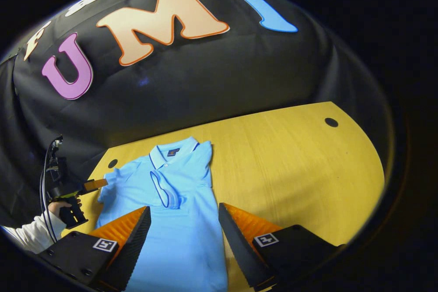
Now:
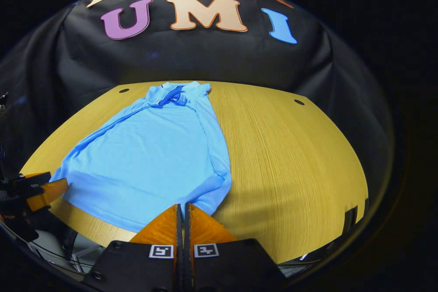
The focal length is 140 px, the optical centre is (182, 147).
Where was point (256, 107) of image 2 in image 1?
[289, 180]
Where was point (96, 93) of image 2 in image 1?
[90, 161]
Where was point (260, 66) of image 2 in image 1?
[271, 78]
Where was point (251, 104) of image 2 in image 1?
[281, 174]
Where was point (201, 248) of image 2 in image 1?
on the gripper
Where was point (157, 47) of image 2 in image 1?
[122, 96]
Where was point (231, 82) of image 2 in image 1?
[239, 114]
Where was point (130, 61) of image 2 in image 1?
[103, 122]
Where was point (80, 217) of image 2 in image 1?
out of view
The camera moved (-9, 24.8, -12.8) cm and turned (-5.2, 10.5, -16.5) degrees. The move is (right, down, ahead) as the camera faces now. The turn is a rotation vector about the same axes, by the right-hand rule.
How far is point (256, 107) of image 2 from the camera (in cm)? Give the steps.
Match in image 1: (289, 180)
Lens distortion: too large to triangulate
Depth ≈ 38.0 cm
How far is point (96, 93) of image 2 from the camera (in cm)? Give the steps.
Match in image 1: (90, 161)
Lens distortion: too large to triangulate
Depth ≈ 68.2 cm
